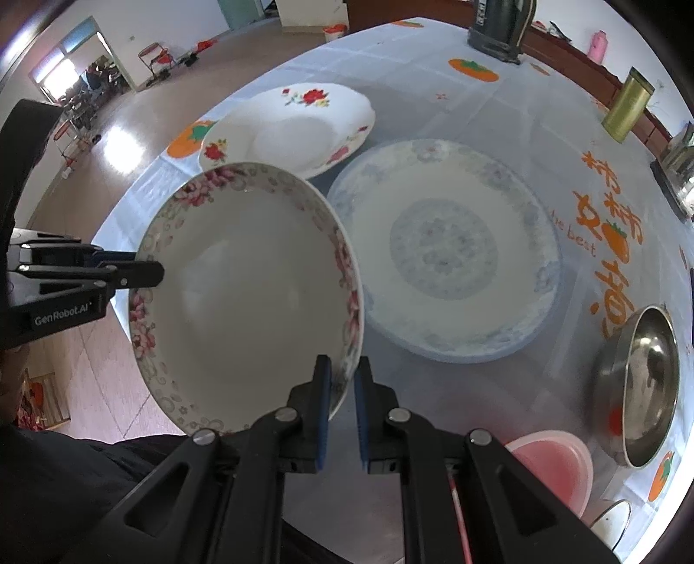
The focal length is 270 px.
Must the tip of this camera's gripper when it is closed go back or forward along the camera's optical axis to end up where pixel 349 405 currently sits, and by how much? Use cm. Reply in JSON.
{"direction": "forward", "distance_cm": 3.3}

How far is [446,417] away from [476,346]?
0.051 m

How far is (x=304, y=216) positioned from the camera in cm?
14.0

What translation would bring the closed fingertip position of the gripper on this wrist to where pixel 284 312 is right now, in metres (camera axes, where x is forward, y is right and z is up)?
(0.022, -0.033, 0.028)

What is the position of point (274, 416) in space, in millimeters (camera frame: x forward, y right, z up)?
(75, -20, -37)

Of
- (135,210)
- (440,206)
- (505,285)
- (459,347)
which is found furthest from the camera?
(135,210)

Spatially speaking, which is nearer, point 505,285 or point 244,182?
point 244,182

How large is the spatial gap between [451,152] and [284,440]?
0.227 metres

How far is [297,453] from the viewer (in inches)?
2.58

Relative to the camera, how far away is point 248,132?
0.243m

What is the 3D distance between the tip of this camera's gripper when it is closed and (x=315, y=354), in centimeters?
1.8

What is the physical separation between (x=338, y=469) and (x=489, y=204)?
0.229 m

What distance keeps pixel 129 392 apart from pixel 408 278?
4.734 ft

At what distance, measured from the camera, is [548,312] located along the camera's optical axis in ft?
0.430

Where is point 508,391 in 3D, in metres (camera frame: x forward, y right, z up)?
(0.150, 0.117, -0.065)

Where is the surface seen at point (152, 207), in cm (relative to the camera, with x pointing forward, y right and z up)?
(24.4, -22.0, 10.5)

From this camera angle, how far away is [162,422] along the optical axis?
0.904 m

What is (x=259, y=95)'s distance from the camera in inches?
9.35

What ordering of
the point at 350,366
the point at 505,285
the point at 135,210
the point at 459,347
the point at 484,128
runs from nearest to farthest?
the point at 350,366, the point at 459,347, the point at 505,285, the point at 484,128, the point at 135,210

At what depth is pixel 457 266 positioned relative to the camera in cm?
17.6

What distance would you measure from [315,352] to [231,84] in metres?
2.877

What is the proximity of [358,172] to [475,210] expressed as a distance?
9.8cm

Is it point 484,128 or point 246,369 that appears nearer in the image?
point 246,369

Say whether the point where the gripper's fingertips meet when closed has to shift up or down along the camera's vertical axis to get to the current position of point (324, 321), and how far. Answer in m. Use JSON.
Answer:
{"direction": "up", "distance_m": 0.024}

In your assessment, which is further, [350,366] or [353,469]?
[353,469]

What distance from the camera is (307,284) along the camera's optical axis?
0.476ft

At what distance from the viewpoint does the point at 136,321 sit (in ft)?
0.486
